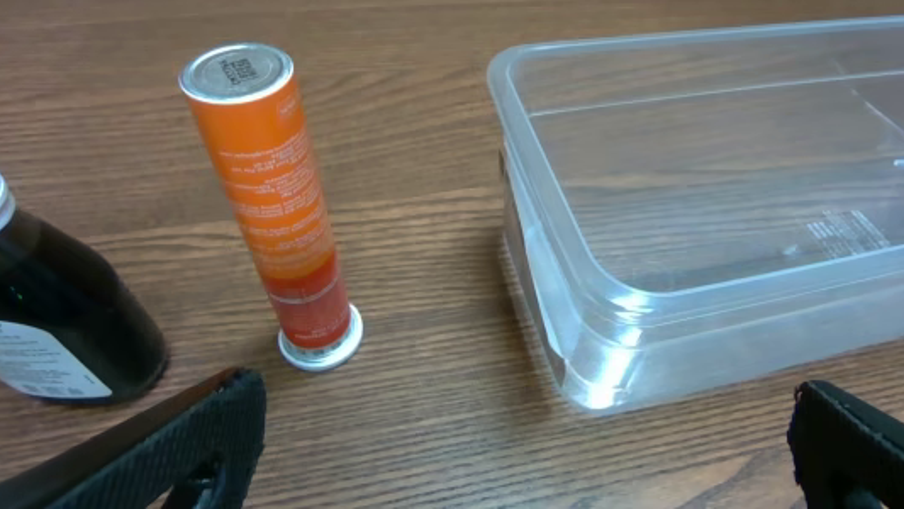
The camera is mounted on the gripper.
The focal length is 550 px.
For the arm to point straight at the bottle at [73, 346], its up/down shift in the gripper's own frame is 4.9 cm down.
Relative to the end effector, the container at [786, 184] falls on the right.
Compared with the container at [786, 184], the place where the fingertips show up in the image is lower.
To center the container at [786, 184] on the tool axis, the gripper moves 15.8 cm to the right and 6.3 cm down.
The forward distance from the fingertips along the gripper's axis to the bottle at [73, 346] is 6.9 cm.
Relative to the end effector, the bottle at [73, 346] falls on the left.
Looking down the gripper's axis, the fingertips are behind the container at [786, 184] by 23.6 cm.
